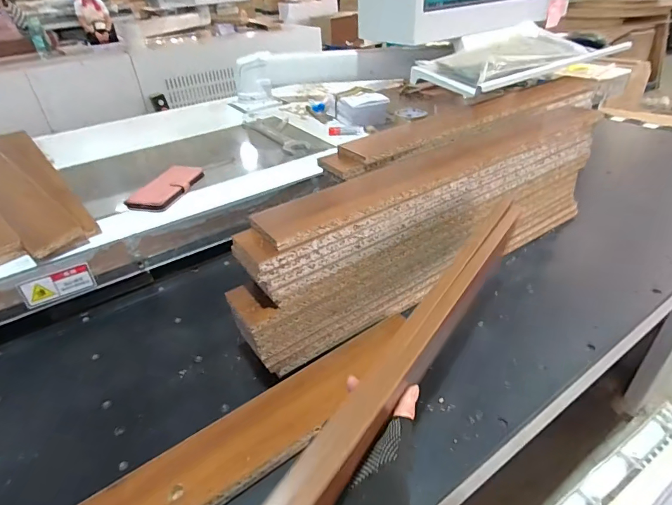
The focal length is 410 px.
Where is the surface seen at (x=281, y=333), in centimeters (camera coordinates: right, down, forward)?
(-7.1, 10.5, 53.2)

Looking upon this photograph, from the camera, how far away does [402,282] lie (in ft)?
2.101

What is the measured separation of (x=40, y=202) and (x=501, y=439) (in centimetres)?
82.3

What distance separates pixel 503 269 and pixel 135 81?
252.6cm

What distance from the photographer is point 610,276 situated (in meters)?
0.751

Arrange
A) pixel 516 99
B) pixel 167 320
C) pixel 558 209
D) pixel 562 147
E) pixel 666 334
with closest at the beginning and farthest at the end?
1. pixel 167 320
2. pixel 562 147
3. pixel 558 209
4. pixel 516 99
5. pixel 666 334

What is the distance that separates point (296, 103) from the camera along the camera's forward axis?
1.314 m

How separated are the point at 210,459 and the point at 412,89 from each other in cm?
125.4

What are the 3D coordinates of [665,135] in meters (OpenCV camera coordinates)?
(1.069, -0.379, 1.322)

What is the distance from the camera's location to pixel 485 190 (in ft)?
2.243

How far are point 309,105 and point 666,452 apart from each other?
1189mm

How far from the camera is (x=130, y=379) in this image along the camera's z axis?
59.6 cm

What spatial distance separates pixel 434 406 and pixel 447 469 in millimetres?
80

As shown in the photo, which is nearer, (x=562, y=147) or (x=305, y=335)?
(x=305, y=335)

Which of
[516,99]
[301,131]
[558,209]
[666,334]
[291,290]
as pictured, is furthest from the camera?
[666,334]

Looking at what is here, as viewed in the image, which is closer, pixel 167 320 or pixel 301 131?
pixel 167 320

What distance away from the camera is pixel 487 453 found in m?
0.482

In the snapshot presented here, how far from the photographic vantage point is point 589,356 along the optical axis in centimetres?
59.0

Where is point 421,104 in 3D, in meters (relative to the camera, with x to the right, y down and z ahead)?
(0.288, -0.498, 1.377)

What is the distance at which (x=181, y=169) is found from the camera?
0.889m

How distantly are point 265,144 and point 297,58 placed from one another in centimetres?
41.0

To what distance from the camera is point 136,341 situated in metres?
0.659

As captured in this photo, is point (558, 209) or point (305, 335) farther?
point (558, 209)
